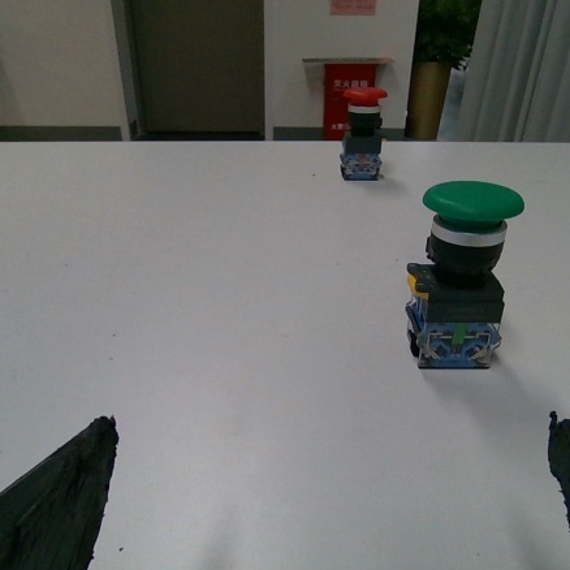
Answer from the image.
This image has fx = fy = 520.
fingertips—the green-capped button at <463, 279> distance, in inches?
5.6
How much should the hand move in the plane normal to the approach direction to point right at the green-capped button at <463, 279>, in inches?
2.7 to the right / 1.0 down
